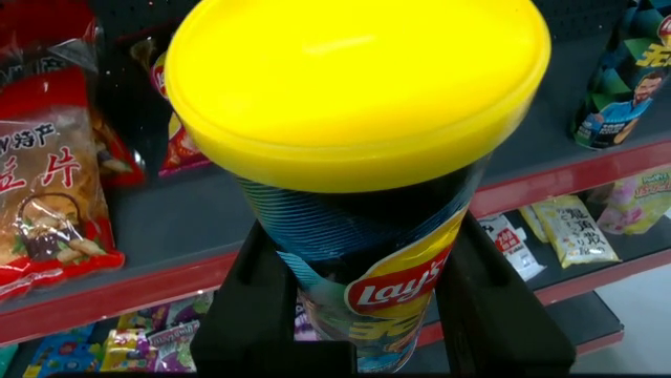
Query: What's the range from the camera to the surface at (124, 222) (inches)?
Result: 17.9
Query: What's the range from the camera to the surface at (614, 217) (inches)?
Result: 32.7
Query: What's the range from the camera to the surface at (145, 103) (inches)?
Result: 21.3
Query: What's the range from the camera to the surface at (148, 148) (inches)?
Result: 21.8
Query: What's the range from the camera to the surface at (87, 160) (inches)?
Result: 17.1
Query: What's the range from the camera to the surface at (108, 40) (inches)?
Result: 19.9
